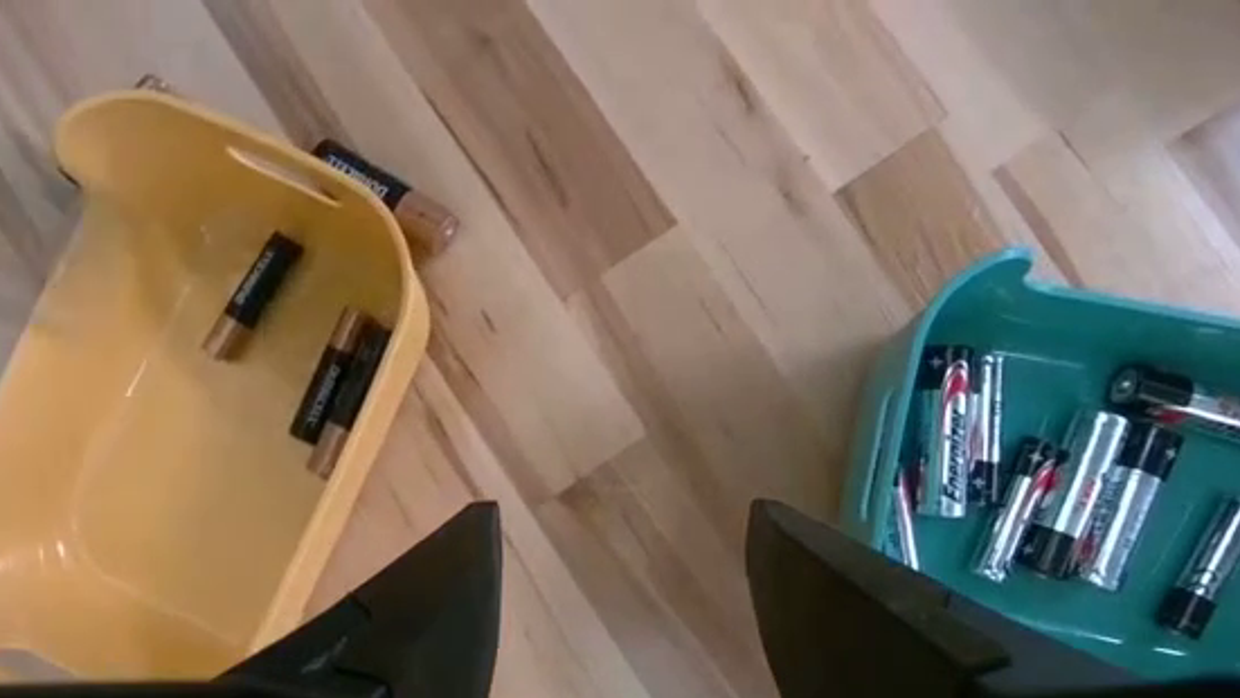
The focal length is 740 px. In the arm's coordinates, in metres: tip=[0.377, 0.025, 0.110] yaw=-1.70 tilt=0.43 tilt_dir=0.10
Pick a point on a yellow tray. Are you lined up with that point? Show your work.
Yellow tray: pixel (104, 428)
Where the gripper would land: (641, 492)
Error right in the picture ≈ -0.172 m
Error up in the picture ≈ 0.020 m
Picture right, in the arm's axes = (cos(yaw), sin(yaw)) = (cos(-1.70), sin(-1.70)) = (-0.129, -0.992)
Picture up, in the arm's axes = (-sin(yaw), cos(yaw)) = (0.992, -0.129)
Move = error right * picture right + error up * picture up = -0.172 * (-0.129, -0.992) + 0.020 * (0.992, -0.129) = (0.042, 0.168) m
Goal = tip + move = (0.377, 0.025) + (0.042, 0.168) = (0.419, 0.193) m
Distance to move = sqrt(0.042^2 + 0.168^2) = 0.173 m
Lined up (within 0.02 m)? 0.173 >= 0.02, so no
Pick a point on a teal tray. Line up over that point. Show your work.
Teal tray: pixel (901, 383)
Where the gripper would land: (641, 492)
Error right in the picture ≈ 0.061 m
Error up in the picture ≈ 0.029 m
Picture right, in the arm's axes = (cos(yaw), sin(yaw)) = (cos(-1.70), sin(-1.70)) = (-0.129, -0.992)
Picture up, in the arm's axes = (-sin(yaw), cos(yaw)) = (0.992, -0.129)
Move = error right * picture right + error up * picture up = 0.061 * (-0.129, -0.992) + 0.029 * (0.992, -0.129) = (0.021, -0.064) m
Goal = tip + move = (0.377, 0.025) + (0.021, -0.064) = (0.398, -0.039) m
Distance to move = sqrt(0.021^2 + (-0.064)^2) = 0.067 m
Lined up to begin with (within 0.02 m)? 0.067 >= 0.02, so no
